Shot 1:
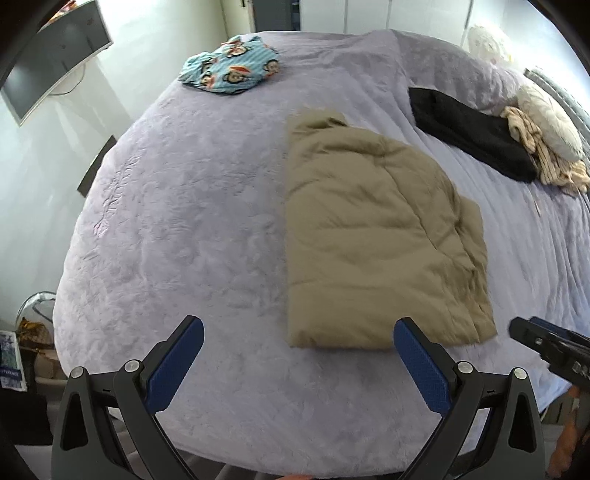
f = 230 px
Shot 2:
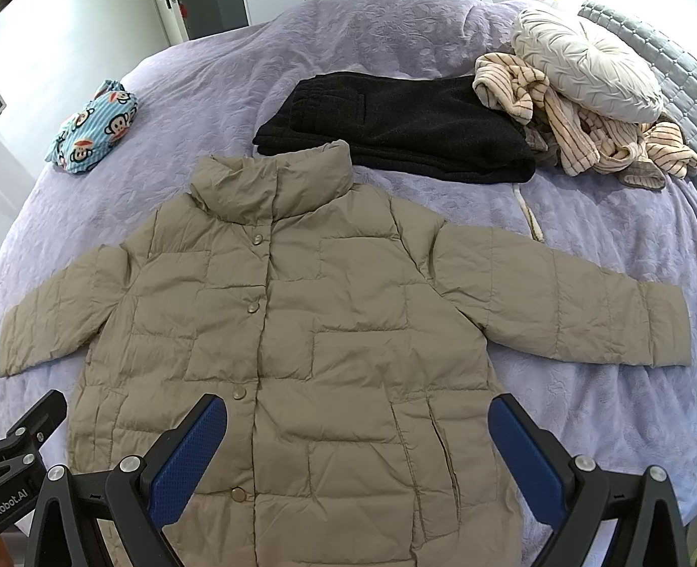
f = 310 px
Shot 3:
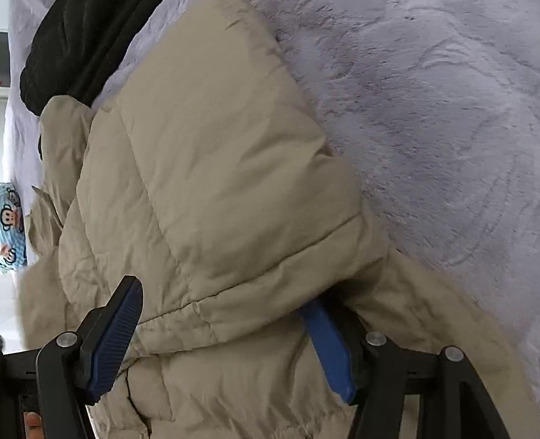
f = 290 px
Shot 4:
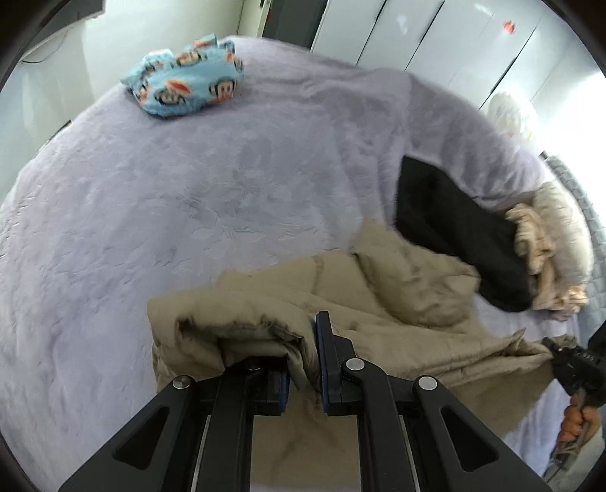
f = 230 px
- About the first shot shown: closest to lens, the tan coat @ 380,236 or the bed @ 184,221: The tan coat
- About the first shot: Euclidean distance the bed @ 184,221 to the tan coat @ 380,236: 12.7 in
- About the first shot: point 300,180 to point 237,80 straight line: 19.6 in
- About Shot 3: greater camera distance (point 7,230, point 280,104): Point 7,230
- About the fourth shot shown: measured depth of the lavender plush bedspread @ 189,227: 11.2 in
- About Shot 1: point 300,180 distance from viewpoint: 11.8 in
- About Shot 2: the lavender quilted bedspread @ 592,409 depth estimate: 10.2 in
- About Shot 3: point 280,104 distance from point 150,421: 9.2 in
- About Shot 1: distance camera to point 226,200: 15.2 in
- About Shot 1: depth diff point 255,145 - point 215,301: 4.2 in
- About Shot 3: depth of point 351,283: 3.8 in
